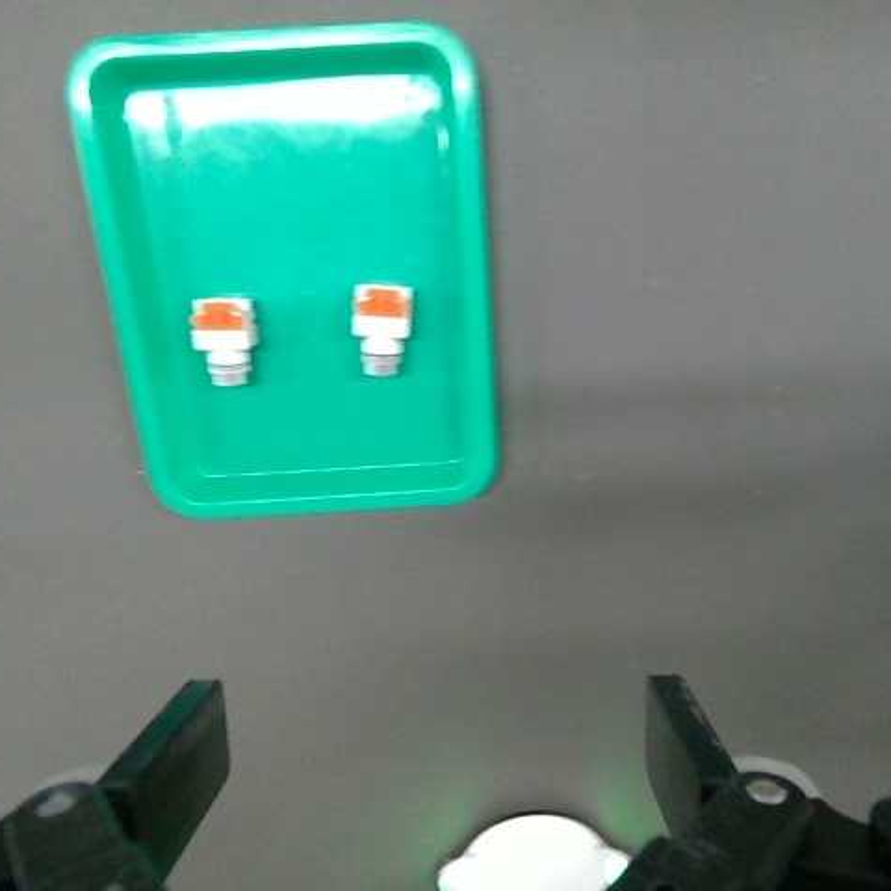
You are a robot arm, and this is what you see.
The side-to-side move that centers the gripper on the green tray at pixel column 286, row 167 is 0.130 meters to the left.
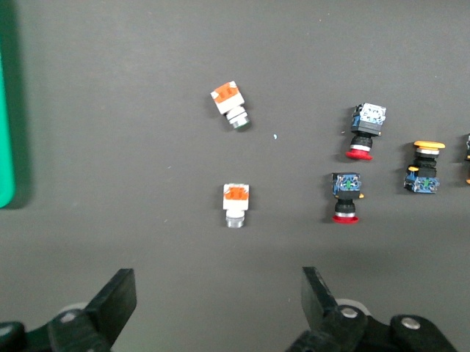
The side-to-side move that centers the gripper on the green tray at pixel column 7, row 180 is 0.327 meters to the left.
